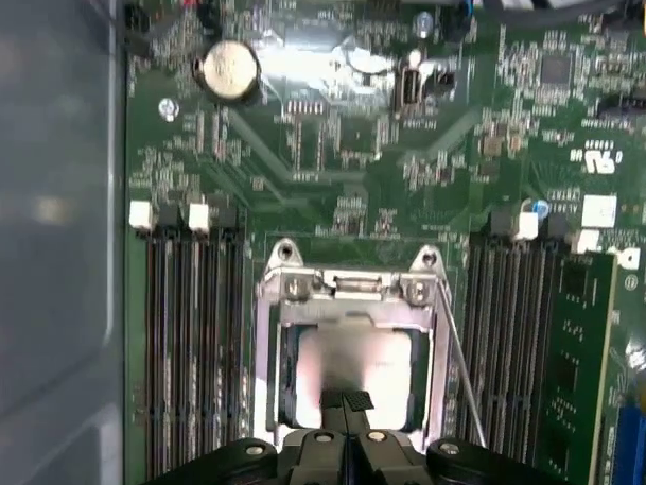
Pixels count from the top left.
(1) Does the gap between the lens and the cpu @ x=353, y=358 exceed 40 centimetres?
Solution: no
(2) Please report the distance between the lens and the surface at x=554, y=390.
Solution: Seen from the camera, the surface at x=554, y=390 lies at a depth of 16.1 centimetres.
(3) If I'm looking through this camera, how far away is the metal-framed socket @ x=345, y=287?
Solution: Along the camera's viewing axis, the metal-framed socket @ x=345, y=287 is 16.2 centimetres out.
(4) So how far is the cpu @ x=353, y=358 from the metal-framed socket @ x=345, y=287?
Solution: The vector from the cpu @ x=353, y=358 to the metal-framed socket @ x=345, y=287 has a length of 2.8 centimetres.
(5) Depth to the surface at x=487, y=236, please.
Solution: The z-distance from the camera to the surface at x=487, y=236 is 15.5 centimetres.
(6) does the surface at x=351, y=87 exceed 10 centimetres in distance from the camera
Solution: yes
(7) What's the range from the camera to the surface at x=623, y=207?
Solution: The surface at x=623, y=207 has a depth from the camera of 16.8 centimetres.
